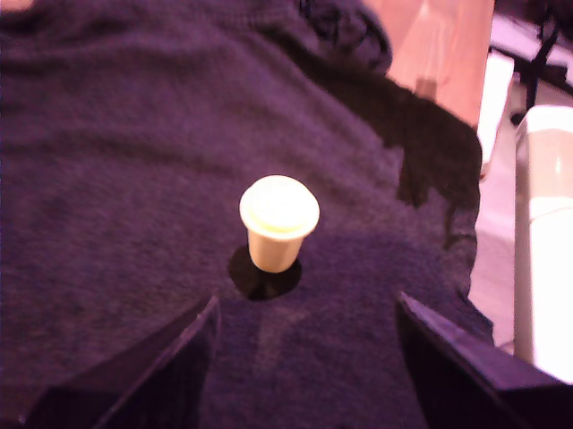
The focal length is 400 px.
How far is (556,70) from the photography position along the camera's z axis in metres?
1.727

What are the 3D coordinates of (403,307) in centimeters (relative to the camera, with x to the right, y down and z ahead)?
(3.3, 2.6, 11.9)

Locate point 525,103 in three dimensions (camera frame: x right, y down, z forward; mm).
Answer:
(969, -472, 1663)

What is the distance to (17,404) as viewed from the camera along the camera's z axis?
0.056 meters

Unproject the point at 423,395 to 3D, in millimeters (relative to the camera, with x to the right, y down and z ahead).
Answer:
(35, 46, 106)

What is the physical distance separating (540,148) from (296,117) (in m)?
0.181

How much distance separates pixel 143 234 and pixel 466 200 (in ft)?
0.638

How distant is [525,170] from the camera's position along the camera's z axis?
0.950ft

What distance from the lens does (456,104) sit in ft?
1.141

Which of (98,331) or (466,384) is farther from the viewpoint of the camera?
(98,331)

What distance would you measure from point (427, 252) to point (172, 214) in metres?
0.143

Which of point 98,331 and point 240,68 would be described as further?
point 240,68

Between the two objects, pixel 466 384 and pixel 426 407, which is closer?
pixel 466 384

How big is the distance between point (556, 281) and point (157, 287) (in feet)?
0.679

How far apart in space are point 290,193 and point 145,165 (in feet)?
0.345

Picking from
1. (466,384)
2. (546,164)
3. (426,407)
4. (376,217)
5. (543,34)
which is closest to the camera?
(466,384)

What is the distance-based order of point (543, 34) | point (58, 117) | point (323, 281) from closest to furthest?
1. point (323, 281)
2. point (58, 117)
3. point (543, 34)

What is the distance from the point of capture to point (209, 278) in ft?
0.654

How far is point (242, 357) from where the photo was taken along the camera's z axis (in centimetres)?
17.5

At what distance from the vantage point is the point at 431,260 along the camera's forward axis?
0.220 metres

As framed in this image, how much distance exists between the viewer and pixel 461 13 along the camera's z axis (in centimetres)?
49.4

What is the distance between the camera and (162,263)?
20.2 centimetres

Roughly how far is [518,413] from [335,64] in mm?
278
